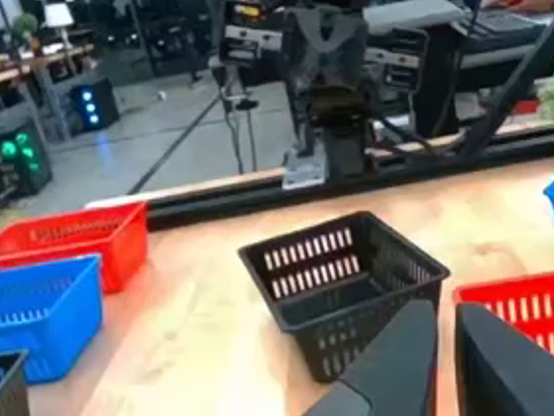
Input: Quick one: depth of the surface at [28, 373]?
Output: 49.8cm or so.
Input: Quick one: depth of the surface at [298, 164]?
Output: 81.8cm or so.
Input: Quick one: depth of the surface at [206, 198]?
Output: 82.6cm or so.
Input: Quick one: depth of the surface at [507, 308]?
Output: 35.8cm or so.
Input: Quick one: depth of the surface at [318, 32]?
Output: 54.4cm or so.
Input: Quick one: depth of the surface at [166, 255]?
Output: 70.4cm or so.
